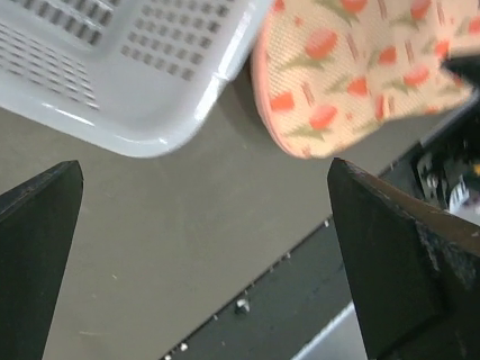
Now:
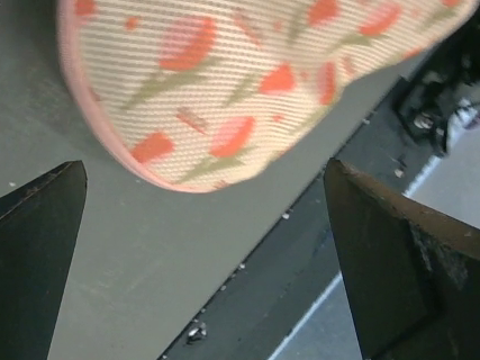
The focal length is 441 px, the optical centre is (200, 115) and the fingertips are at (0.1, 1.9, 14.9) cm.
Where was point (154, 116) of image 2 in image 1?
[292, 81]
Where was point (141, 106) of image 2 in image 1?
[288, 71]
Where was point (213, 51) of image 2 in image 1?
[332, 53]
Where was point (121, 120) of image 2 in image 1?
[275, 77]
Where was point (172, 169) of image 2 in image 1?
[287, 122]
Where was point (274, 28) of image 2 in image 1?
[363, 54]
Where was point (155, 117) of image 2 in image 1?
[292, 82]
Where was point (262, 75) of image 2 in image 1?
[351, 79]
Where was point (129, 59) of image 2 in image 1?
[291, 40]
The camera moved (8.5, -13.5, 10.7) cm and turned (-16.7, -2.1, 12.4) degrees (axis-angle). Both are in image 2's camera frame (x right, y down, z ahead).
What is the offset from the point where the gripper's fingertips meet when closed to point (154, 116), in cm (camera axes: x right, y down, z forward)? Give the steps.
Match in image 1: (292, 81)
Lens distortion: small
Corrected for the turn = (292, 81) rotated by (16.7, 2.1, -12.4) degrees = (292, -78)
Disparity in y = -78 - 116 = -194 px
Pixels from centre = -78 - 115 = -193 px
Depth = (focal length * move down - pixels from centre * move ahead) / disparity = (441 * (-13.5) - (-193) * 10.7) / (-194) = (-5953.5 - (-2065.1)) / (-194) = -3888.4 / (-194) = 20.0 cm
Right of the camera = (x - centre x) * depth / focal length = (154 - 200) * 20.0 / 441 = -2.1 cm
Down from the camera = (y - centre y) * depth / focal length = (116 - 115) * 20.0 / 441 = 0.0 cm
Offset = (right, down, depth) - fingertips = (-2.1, 0.0, 20.0) - (0.1, 1.9, 14.9) = (-2.2, -1.9, 5.1) cm
If I closed now, would that point be between the fingertips? no
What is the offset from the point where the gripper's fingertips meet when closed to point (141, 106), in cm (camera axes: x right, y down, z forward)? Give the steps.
Match in image 1: (288, 71)
Lens distortion: small
Corrected for the turn = (288, 71) rotated by (16.7, 2.1, -12.4) degrees = (286, -89)
Disparity in y = -89 - 106 = -195 px
Pixels from centre = -89 - 115 = -204 px
Depth = (focal length * move down - pixels from centre * move ahead) / disparity = (441 * (-13.5) - (-204) * 10.7) / (-195) = (-5953.5 - (-2182.8)) / (-195) = -3770.7 / (-195) = 19.3 cm
Right of the camera = (x - centre x) * depth / focal length = (141 - 200) * 19.3 / 441 = -2.6 cm
Down from the camera = (y - centre y) * depth / focal length = (106 - 115) * 19.3 / 441 = -0.4 cm
Offset = (right, down, depth) - fingertips = (-2.6, -0.4, 19.3) - (0.1, 1.9, 14.9) = (-2.7, -2.3, 4.4) cm
If I closed now, would that point be between the fingertips? no
